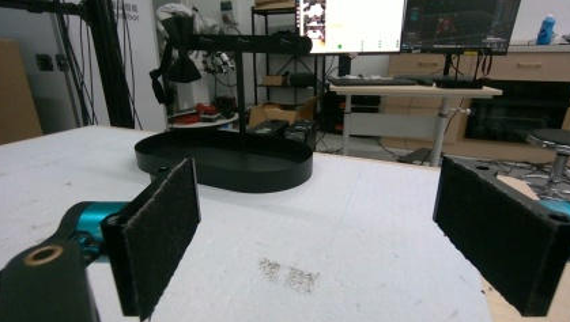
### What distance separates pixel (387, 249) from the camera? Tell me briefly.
Looks like 0.9 ft.

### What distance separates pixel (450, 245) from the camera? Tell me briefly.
Looks like 0.9 ft.

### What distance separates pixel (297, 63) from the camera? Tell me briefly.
Looks like 10.8 ft.

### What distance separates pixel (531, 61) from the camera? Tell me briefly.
Looks like 6.6 ft.

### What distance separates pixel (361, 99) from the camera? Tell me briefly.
Looks like 8.8 ft.

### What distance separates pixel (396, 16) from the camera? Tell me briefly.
Looks like 5.3 ft.

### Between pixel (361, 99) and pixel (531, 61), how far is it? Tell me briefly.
~4.0 ft

